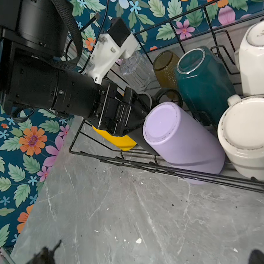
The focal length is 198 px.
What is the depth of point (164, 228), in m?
0.364
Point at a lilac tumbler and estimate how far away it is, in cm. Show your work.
Position in the image: (183, 141)
Opposite edges: (168, 162), (200, 123)
Span in pixels = √((200 − 168)² + (162 − 123)²) = 50 px
Actual span ≈ 6.7 cm
Distance = focal length × actual span / span in pixels = 198 × 6.7 / 50 = 26.5 cm
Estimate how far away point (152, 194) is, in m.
0.412
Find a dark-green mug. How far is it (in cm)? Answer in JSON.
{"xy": [204, 83], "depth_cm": 29.6}
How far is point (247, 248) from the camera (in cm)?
27.9
